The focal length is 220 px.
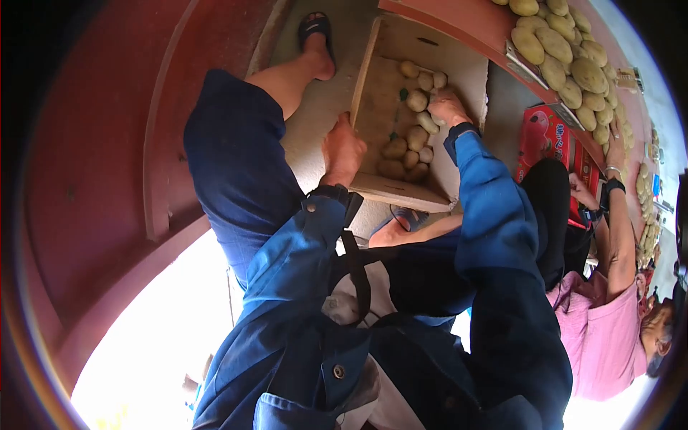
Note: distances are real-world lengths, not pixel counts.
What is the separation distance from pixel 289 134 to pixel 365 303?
0.50m

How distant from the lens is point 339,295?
36.8 centimetres

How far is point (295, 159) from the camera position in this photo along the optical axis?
2.058 feet

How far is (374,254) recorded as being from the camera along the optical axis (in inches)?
17.97

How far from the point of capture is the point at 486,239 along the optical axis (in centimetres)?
24.9

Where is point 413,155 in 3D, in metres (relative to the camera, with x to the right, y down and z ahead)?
(0.164, -0.199, 0.613)

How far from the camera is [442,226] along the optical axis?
17.93 inches

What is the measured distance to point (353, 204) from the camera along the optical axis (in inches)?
15.98

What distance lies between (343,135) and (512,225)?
1.017 ft

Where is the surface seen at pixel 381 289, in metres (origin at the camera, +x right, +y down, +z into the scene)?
(0.045, 0.123, 0.400)

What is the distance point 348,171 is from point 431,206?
195 mm

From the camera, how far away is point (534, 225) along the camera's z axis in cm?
23.1

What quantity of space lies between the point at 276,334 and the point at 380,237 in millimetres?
465

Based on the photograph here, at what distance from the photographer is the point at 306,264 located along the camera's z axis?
28.3cm

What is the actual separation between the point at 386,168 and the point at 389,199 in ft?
0.65

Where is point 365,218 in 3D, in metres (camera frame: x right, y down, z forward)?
(0.027, -0.016, 0.707)

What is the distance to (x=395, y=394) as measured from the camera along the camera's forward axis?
154 millimetres
